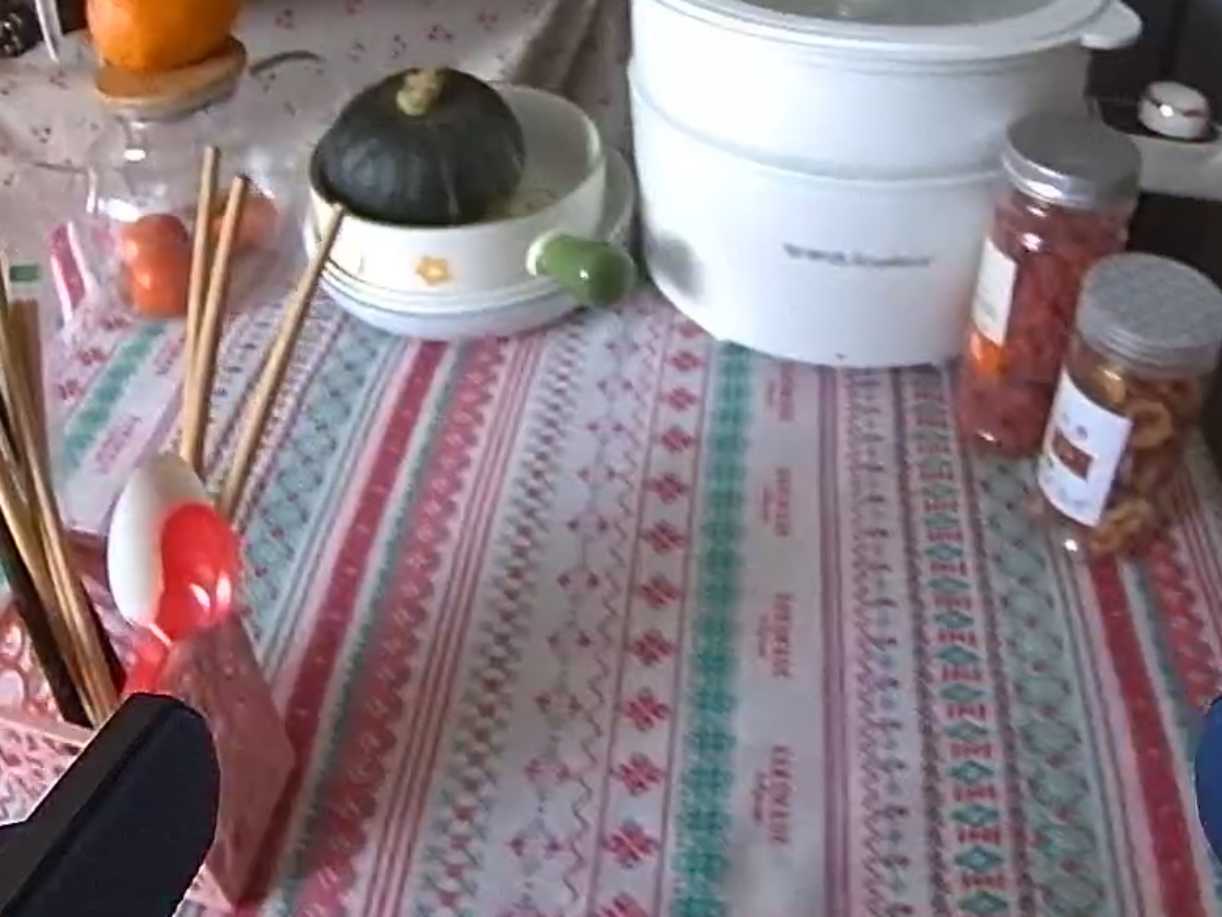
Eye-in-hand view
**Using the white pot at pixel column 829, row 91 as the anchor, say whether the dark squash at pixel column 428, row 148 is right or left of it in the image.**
left

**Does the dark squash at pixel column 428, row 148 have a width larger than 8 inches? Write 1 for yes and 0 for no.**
0

